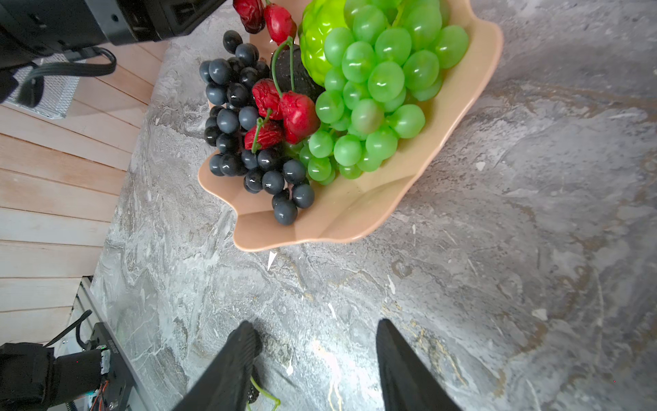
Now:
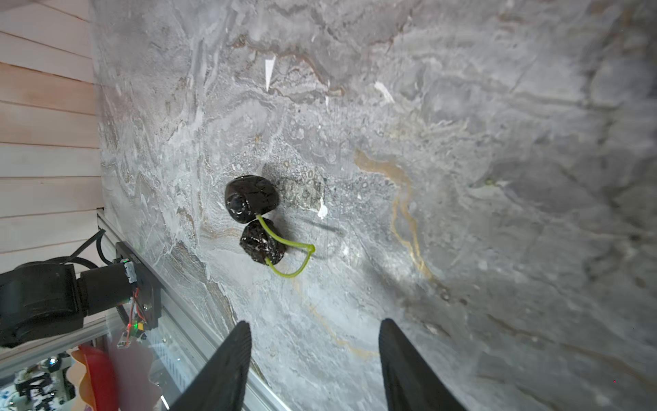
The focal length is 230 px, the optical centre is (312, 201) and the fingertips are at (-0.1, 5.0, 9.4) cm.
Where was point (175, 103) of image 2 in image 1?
[198, 236]
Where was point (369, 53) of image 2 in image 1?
[327, 285]
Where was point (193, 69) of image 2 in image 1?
[219, 224]
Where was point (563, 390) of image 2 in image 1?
out of view
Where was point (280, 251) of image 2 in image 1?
[255, 395]
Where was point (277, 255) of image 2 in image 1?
[253, 397]
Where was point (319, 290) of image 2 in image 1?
out of view
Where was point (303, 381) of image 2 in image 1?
out of view
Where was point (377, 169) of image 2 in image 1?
[324, 356]
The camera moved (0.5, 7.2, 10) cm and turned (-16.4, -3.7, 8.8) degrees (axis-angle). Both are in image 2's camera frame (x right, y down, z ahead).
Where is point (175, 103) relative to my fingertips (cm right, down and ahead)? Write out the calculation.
Match in image 1: (198, 236)
Lens distortion: small, but non-square pixels can throw off triangulation
Depth by eye ≈ 24.2 cm
Right of the camera ≈ -14.4 cm
Down from the camera ≈ -9.7 cm
From the fingertips = (right, down, depth) − fingertips = (-14.4, -9.7, 24.2) − (-0.1, 5.0, 9.4) = (-14.3, -14.7, 14.8) cm
Would the fingertips close on that exact spot? no
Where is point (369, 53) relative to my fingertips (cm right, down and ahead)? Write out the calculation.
Match in image 1: (327, 285)
Lens distortion: small, but non-square pixels can throw off triangulation
Depth by eye ≈ 10.9 cm
Right of the camera ≈ 2.7 cm
Down from the camera ≈ -6.6 cm
From the fingertips = (right, down, depth) − fingertips = (2.7, -6.6, 10.9) − (-0.1, 5.0, 9.4) = (2.8, -11.6, 1.5) cm
Would the fingertips close on that exact spot? no
